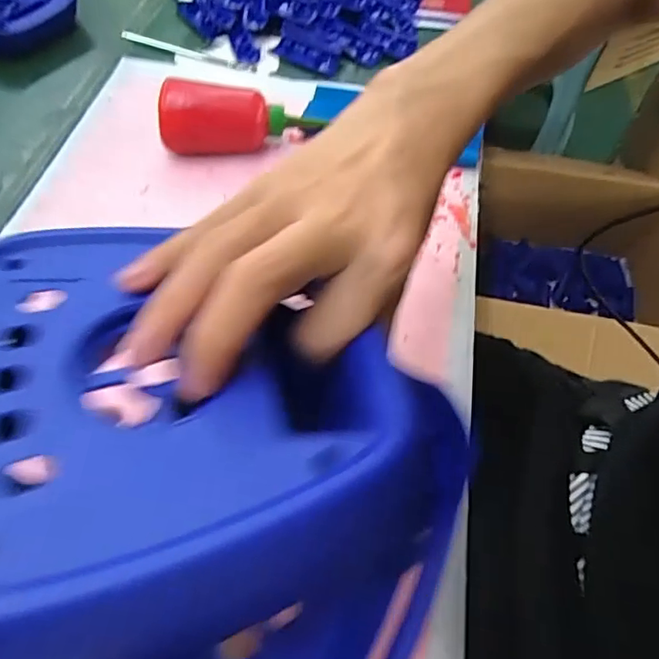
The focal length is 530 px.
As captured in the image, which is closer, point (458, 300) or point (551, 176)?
point (458, 300)

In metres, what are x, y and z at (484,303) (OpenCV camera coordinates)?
(0.269, -0.049, 0.965)

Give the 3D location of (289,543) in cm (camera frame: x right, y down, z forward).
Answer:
(-1.2, 6.0, 15.4)

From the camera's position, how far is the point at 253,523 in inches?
5.82

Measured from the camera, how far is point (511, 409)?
0.572 m

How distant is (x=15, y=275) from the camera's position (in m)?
0.195

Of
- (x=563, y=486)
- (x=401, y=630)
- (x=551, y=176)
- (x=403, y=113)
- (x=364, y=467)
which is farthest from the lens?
(x=551, y=176)

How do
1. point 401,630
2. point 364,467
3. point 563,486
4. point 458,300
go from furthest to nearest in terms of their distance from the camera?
point 563,486 → point 458,300 → point 401,630 → point 364,467

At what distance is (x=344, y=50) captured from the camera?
1.960 ft

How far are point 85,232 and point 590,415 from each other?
0.432 m

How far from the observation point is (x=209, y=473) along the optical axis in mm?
157

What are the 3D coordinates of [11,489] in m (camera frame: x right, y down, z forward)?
(-0.090, 0.045, 0.145)

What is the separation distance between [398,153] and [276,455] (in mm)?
131

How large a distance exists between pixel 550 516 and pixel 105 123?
576 millimetres

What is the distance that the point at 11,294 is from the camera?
0.623 ft

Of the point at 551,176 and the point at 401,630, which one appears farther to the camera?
the point at 551,176

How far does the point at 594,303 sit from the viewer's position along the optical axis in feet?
4.125

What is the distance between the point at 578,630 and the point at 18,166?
0.663 m

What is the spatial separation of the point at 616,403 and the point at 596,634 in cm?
18.9

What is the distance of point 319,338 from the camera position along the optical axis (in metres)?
0.199

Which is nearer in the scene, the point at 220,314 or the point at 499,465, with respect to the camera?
the point at 220,314

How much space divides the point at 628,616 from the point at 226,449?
0.465 meters

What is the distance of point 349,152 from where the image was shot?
0.217 meters
